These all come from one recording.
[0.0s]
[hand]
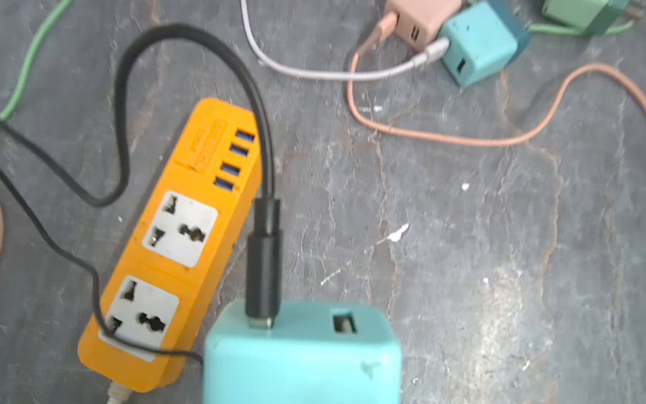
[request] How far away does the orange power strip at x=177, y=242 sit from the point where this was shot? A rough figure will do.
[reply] About 200mm
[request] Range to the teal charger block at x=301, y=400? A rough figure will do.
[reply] About 69mm
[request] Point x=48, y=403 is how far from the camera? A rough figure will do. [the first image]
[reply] About 201mm
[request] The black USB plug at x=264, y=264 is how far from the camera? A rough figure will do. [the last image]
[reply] About 74mm
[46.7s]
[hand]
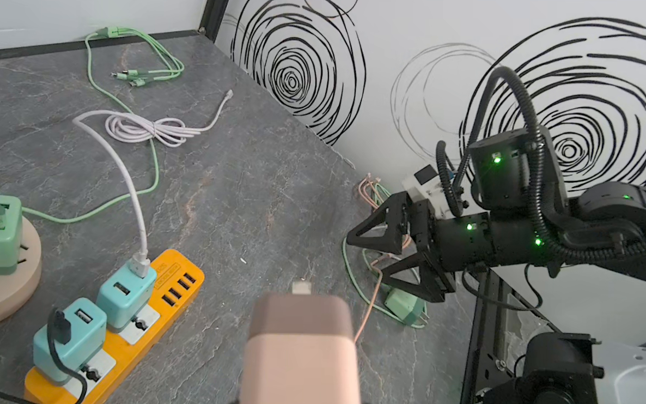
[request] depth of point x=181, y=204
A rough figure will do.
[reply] About 441mm
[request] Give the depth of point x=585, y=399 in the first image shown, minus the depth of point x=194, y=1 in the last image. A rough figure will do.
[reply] -495mm
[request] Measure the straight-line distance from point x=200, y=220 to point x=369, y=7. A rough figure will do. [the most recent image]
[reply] About 460mm
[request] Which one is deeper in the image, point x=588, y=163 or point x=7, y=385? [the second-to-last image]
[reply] Point x=588, y=163
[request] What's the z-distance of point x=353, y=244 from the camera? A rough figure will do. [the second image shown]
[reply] About 449mm
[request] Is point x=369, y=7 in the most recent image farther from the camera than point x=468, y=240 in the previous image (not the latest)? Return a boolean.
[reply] True
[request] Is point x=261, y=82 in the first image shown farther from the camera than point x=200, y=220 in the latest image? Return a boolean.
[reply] False
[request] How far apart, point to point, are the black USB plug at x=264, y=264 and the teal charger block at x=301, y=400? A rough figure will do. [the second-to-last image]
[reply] About 25mm
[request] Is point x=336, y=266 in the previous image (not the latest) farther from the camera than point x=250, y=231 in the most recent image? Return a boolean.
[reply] False
